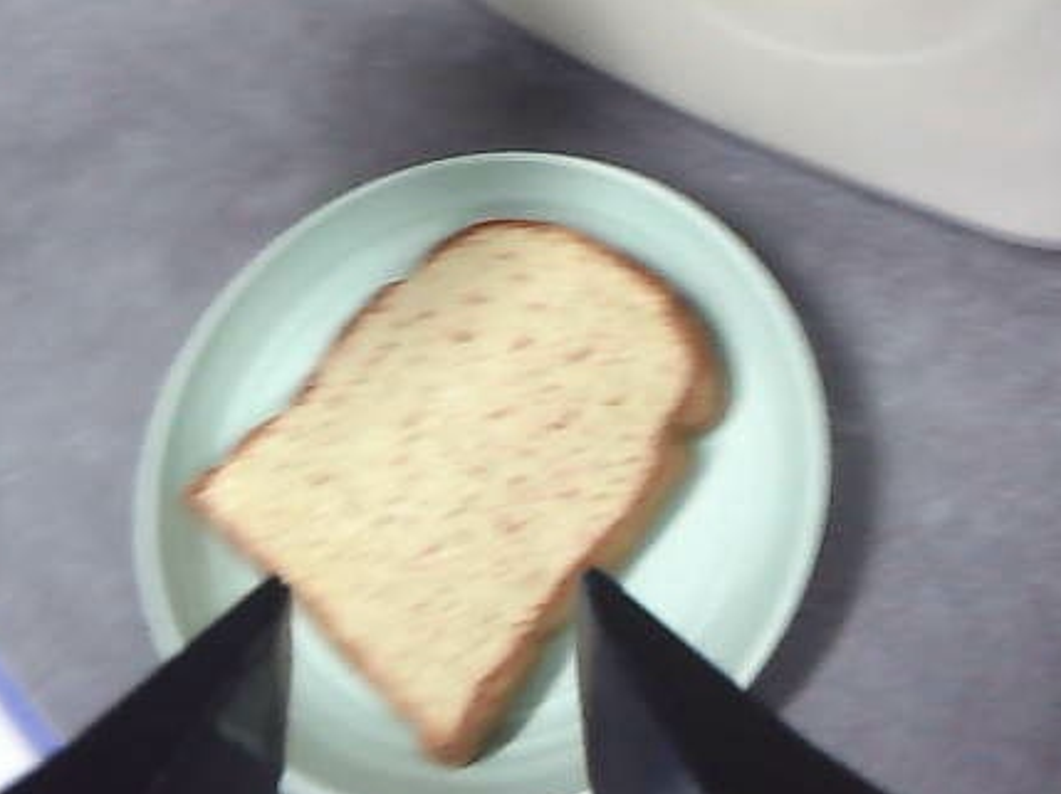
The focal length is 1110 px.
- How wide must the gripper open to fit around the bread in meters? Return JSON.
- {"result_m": 0.135}
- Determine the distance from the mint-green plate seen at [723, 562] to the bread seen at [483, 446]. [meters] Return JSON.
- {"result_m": 0.071}
